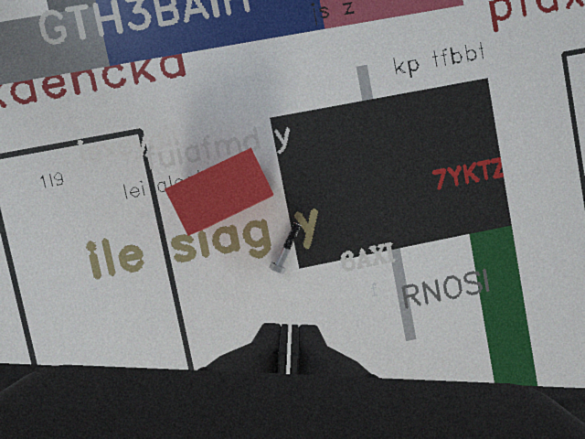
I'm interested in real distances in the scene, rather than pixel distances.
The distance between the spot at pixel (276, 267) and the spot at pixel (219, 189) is 67mm.
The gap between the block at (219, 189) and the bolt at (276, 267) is 22mm.
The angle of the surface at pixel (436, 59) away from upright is 90 deg.
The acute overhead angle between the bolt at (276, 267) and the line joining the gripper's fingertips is 68 deg.
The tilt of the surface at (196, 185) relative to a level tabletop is 0 deg.
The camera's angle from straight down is 4 deg.
